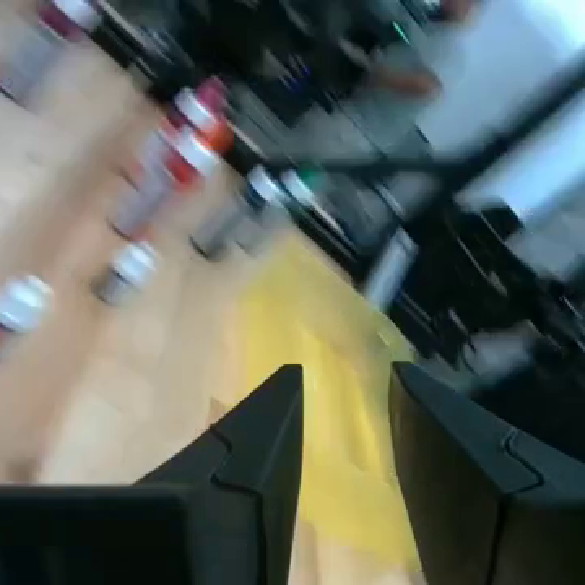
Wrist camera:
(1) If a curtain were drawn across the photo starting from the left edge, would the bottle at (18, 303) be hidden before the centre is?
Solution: yes
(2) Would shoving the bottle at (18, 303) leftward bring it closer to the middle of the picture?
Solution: no
